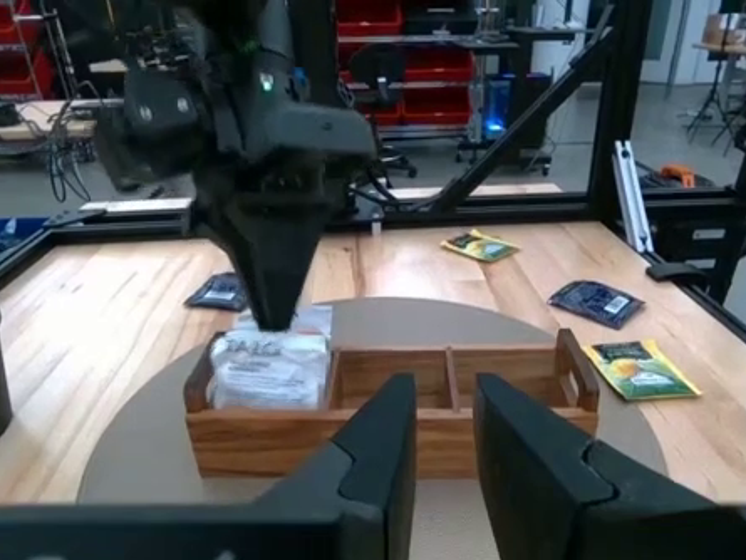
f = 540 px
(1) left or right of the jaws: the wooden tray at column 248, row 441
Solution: From what I can see, left.
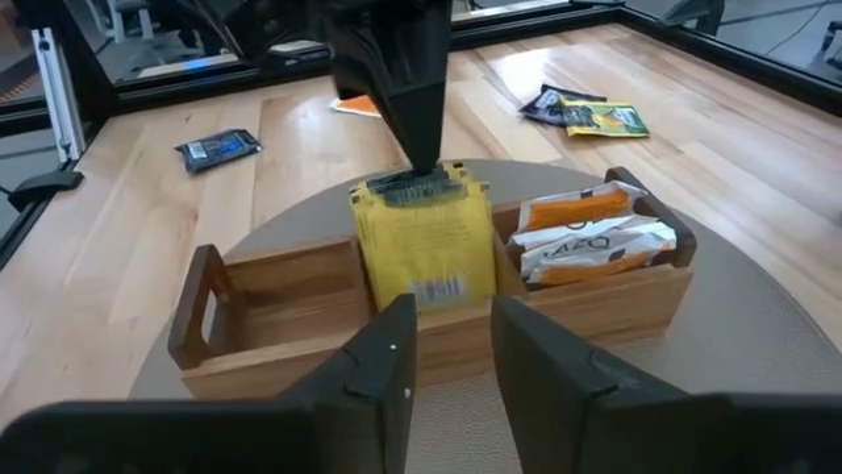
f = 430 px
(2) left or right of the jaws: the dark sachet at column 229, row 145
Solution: From what I can see, left.
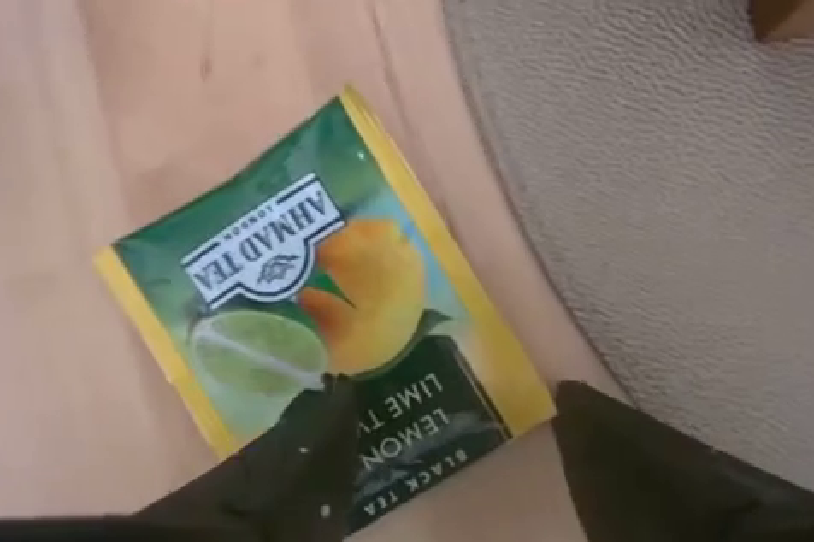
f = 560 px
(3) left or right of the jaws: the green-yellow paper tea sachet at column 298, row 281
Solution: From what I can see, left.
